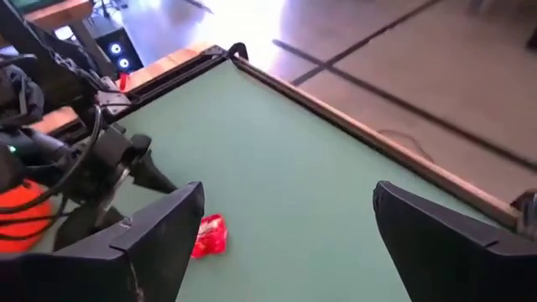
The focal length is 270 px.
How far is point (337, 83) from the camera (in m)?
2.179
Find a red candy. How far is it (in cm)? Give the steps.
Position in the image: (210, 235)
Endpoints: (207, 255), (218, 214)
Apparent size = sqrt((218 - 207)^2 + (255 - 214)^2) = 42 px
True size ≈ 6.4 cm
Distance from the camera = focal length * true size / apparent size = 270 * 6.4 / 42 = 41.1 cm
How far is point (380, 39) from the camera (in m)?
2.546
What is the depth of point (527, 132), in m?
1.636
